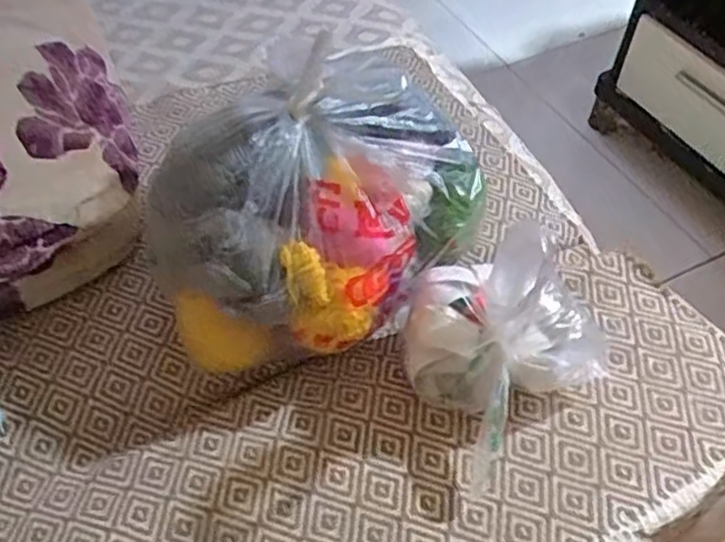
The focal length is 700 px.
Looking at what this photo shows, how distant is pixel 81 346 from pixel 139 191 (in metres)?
0.16

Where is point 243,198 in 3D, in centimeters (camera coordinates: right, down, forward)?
(-8.4, -5.2, 49.2)

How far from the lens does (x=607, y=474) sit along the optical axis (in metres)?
0.51

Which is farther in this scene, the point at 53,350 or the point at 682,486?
the point at 53,350

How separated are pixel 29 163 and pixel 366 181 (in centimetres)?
27.7

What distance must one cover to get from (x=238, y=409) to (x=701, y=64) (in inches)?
36.51

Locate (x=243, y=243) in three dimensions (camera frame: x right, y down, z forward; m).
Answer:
(-0.083, -0.019, 0.484)

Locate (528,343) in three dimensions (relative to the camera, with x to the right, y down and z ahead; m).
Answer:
(0.120, 0.053, 0.502)

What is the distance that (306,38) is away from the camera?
88.1cm

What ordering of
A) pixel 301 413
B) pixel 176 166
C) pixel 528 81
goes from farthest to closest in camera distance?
pixel 528 81, pixel 301 413, pixel 176 166

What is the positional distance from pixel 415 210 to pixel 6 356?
1.182ft

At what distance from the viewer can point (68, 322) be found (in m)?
0.59

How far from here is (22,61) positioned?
62.9cm

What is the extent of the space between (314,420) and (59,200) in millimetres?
274

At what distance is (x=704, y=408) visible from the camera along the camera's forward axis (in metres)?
0.54

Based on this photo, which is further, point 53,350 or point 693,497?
point 53,350

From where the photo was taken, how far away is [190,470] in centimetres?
52.6

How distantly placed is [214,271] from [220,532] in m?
0.19

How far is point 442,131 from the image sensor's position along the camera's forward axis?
593 millimetres

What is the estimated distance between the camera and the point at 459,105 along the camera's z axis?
78.9cm

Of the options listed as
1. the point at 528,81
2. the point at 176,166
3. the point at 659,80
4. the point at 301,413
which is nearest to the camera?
the point at 176,166

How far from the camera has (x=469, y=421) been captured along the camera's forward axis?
1.757ft

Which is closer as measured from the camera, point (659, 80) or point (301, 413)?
point (301, 413)
